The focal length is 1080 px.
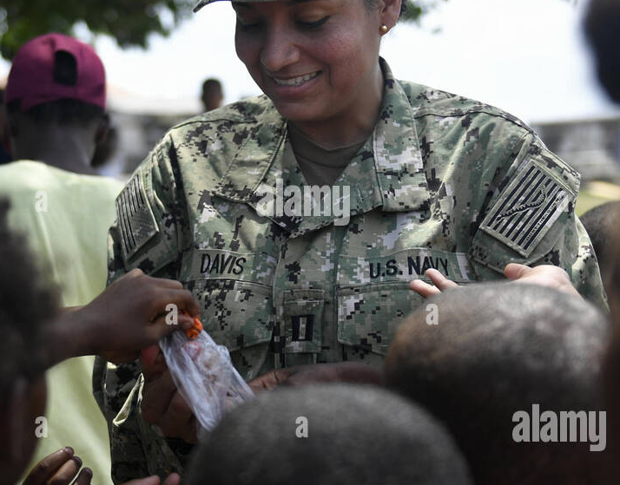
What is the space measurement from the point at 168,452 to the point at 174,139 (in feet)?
2.58

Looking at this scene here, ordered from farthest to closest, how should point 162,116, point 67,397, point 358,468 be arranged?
point 162,116 > point 67,397 > point 358,468

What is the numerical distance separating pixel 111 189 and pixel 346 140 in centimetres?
122

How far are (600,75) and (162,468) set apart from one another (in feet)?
5.60

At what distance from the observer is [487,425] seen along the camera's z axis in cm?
172

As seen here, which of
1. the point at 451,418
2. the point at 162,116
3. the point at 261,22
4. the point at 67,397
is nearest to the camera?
the point at 451,418

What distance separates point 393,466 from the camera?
1.43 metres

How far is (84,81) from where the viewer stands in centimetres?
382

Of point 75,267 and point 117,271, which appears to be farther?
point 75,267

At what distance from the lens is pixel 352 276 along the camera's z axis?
2.50m

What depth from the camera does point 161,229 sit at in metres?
2.64

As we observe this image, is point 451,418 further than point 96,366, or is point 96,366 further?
point 96,366

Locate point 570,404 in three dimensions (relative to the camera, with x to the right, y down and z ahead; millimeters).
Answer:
(414, 259, 1726)

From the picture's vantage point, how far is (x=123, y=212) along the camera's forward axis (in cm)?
274

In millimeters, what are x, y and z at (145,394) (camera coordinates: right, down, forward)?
(-366, 338, 2404)

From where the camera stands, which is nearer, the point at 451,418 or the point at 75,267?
the point at 451,418

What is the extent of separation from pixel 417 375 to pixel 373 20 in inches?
47.8

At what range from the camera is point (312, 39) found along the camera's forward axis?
2.60 metres

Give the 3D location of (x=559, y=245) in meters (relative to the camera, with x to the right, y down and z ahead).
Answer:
(0.56, 0.01, 2.43)

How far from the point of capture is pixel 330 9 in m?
2.60

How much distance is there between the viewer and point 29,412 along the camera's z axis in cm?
155

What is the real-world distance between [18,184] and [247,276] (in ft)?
4.18

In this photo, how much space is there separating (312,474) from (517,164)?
1279 mm
